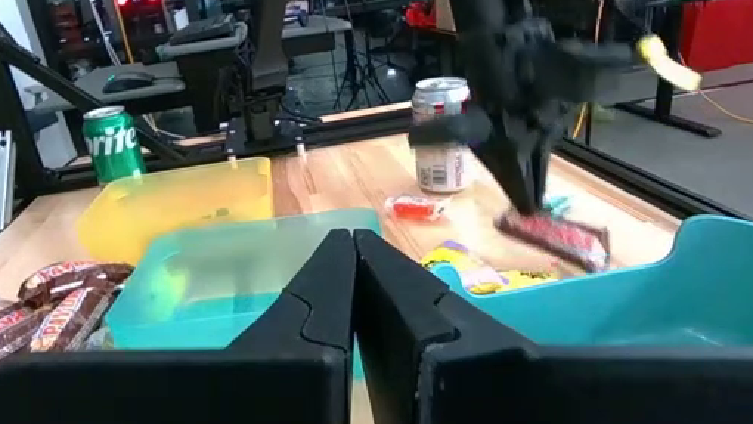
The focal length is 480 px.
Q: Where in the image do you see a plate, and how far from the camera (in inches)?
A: I don't see the plate anywhere in the frame.
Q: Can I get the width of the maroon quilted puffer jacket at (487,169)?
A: I don't see the maroon quilted puffer jacket anywhere in the frame.
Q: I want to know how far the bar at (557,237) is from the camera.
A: roughly 15.0 inches
